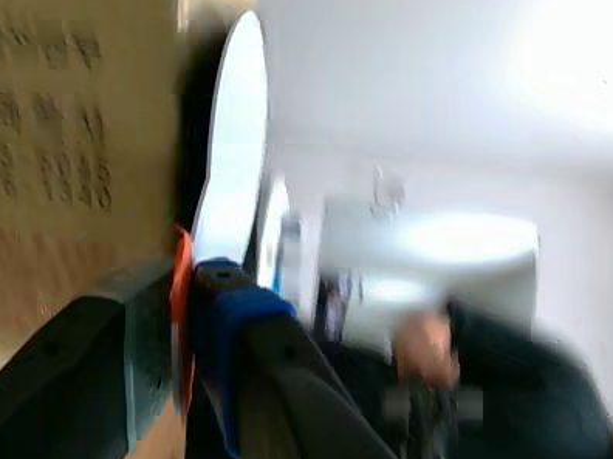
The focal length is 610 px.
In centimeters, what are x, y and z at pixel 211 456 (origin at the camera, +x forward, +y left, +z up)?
(88.4, 14.3, -34.2)

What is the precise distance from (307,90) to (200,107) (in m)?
2.078

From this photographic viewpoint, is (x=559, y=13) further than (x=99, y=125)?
Yes

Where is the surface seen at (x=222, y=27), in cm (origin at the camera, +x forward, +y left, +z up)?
(16.2, 2.3, 5.4)

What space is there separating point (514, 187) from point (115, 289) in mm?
2626

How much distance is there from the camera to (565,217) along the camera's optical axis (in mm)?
2537

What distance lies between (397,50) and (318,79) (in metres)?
0.319

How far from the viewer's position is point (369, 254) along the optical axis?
2.815m

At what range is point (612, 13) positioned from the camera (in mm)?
1596

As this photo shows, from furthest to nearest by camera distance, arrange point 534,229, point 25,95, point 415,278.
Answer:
point 415,278 > point 534,229 > point 25,95

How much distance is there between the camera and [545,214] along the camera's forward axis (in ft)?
8.347

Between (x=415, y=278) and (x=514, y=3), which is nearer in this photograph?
(x=514, y=3)

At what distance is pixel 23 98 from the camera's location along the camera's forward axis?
137 mm

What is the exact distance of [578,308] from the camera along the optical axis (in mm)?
2473

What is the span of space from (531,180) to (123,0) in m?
2.625

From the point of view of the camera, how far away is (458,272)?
9.417 ft

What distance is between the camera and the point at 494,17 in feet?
5.499

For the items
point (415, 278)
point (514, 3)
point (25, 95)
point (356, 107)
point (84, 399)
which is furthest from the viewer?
point (415, 278)

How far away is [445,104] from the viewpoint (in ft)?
7.020

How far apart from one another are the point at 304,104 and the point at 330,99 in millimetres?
114

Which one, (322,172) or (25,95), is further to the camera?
(322,172)

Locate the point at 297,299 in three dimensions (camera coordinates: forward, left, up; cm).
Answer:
(255.7, 4.0, -29.5)

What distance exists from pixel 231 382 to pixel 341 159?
2558 mm
